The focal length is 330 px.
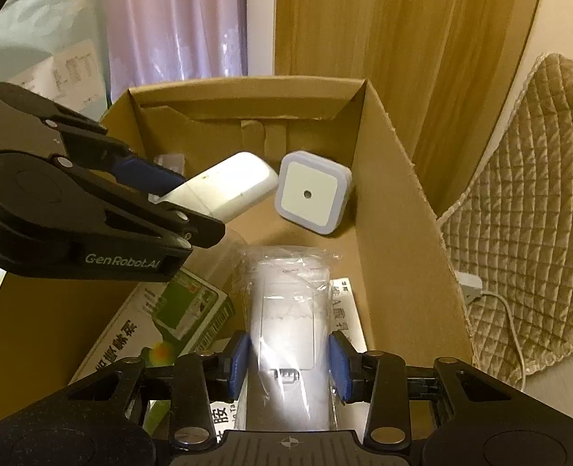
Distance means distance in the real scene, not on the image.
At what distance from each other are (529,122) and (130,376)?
692 millimetres

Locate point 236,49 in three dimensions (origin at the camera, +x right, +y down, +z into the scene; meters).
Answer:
(-0.191, -0.727, 1.178)

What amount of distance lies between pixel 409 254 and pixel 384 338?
0.07 m

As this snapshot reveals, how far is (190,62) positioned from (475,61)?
3.543 feet

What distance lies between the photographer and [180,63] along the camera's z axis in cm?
120.8

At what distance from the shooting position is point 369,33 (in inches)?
18.39

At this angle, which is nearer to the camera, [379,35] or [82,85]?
[82,85]

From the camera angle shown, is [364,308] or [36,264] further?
[364,308]

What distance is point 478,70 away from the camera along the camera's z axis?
54.8 centimetres

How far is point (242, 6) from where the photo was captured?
1.04 metres

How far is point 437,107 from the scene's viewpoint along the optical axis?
23.84 inches

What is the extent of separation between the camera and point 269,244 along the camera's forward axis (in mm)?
310

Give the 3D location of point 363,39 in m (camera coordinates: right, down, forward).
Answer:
(0.124, -0.317, 0.473)

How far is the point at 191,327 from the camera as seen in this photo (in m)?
0.19

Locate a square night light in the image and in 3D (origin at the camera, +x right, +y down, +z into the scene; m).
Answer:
[313, 190], at (0.024, -0.038, 0.299)

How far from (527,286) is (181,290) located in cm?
59.0

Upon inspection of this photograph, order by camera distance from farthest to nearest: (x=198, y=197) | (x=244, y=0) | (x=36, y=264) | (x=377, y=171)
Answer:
(x=244, y=0), (x=377, y=171), (x=198, y=197), (x=36, y=264)

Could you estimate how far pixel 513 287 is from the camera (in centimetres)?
53.6
